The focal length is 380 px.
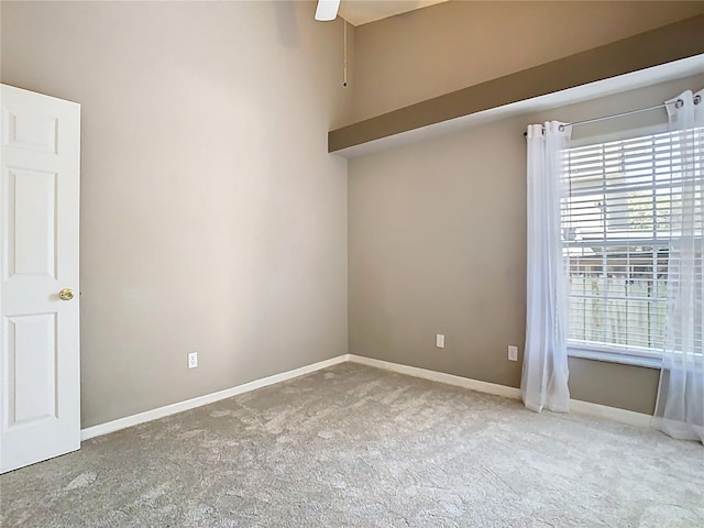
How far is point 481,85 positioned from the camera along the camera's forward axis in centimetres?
305

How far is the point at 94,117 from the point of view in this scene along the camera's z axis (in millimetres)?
2490

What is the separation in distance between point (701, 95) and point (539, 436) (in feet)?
7.87

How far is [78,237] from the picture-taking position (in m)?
2.33

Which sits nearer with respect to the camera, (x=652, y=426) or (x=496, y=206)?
(x=652, y=426)

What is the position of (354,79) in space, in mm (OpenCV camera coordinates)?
(32, -2172, 4492)

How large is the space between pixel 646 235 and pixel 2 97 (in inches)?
159

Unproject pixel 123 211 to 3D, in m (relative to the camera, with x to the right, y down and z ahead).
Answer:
(-1.57, -0.36, 2.63)

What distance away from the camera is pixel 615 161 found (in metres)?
2.80

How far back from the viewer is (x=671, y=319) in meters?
2.49

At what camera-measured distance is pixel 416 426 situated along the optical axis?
2.65 meters

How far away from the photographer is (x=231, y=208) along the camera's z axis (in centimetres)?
329

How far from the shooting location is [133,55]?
8.74 feet

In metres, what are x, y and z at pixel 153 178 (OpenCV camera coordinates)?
(-1.45, -0.62, 2.78)

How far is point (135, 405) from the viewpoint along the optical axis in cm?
269

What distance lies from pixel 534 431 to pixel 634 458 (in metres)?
0.54

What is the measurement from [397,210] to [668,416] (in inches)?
107

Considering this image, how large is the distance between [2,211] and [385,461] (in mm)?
2505

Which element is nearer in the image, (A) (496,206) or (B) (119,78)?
(B) (119,78)

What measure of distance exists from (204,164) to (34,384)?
1846mm

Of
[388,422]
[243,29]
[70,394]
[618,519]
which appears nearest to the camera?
[618,519]

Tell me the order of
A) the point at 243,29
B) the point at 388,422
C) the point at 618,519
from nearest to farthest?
the point at 618,519 → the point at 388,422 → the point at 243,29

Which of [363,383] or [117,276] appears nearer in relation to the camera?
[117,276]
